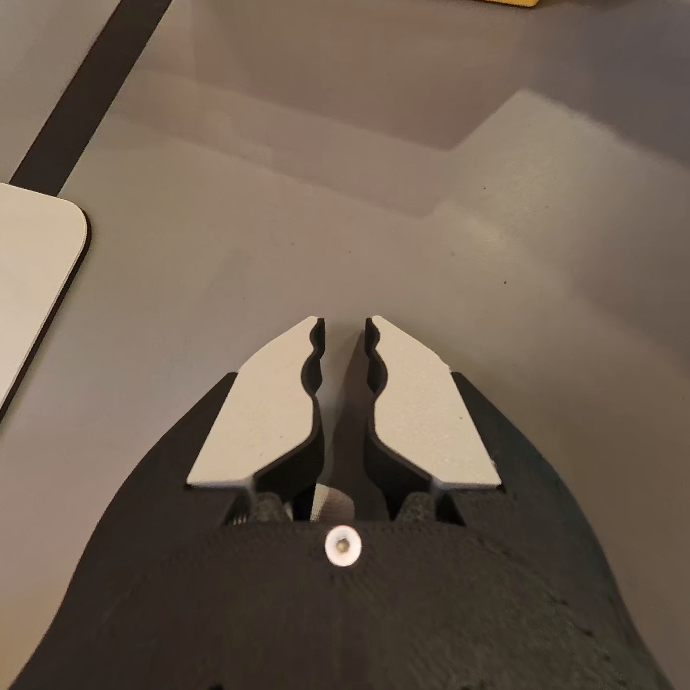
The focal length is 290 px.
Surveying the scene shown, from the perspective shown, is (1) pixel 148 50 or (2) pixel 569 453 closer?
(2) pixel 569 453

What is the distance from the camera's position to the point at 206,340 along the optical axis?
16.0 centimetres

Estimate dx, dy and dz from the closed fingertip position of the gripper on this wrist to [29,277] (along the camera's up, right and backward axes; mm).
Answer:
(32, -199, -39)

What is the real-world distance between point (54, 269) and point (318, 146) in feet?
0.59

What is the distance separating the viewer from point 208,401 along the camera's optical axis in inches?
3.25

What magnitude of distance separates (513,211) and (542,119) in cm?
5.6

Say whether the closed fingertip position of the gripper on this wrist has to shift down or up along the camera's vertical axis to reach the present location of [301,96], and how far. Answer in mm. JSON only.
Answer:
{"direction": "up", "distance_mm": 146}

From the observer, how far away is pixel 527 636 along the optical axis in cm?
4.0

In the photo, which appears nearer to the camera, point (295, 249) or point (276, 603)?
point (276, 603)

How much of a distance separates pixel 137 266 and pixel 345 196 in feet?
0.43

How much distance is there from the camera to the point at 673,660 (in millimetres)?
105

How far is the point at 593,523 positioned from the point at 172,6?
411 millimetres

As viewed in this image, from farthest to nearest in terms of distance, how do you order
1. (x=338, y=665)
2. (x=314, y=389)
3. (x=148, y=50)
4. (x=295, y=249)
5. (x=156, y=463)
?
(x=148, y=50) → (x=295, y=249) → (x=314, y=389) → (x=156, y=463) → (x=338, y=665)

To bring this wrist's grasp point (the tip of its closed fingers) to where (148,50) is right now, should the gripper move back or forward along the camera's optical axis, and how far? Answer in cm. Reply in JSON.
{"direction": "forward", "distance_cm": 6.9}

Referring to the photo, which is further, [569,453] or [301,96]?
[301,96]

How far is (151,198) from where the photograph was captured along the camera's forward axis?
18.5 centimetres

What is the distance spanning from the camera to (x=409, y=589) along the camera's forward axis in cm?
4.4

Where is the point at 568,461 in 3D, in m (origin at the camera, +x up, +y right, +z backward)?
(-0.050, 0.095, -0.123)

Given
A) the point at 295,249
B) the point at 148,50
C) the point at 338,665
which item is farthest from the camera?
the point at 148,50

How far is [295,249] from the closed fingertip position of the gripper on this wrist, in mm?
55

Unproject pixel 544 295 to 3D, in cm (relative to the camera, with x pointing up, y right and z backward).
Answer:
(2.3, 9.5, -13.7)

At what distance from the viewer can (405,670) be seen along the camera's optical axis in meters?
0.04

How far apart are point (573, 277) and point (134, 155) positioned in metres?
0.27

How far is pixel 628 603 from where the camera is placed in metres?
0.11

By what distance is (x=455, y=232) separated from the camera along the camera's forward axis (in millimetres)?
150

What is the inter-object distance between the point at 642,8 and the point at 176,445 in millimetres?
303

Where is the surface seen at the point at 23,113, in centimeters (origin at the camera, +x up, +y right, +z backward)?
(17.6, -24.3, -21.9)
